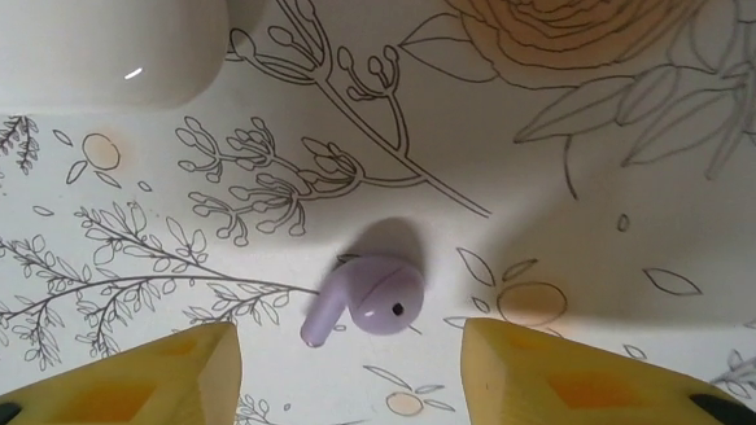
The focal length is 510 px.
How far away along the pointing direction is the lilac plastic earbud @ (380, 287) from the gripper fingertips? approximately 0.9 cm
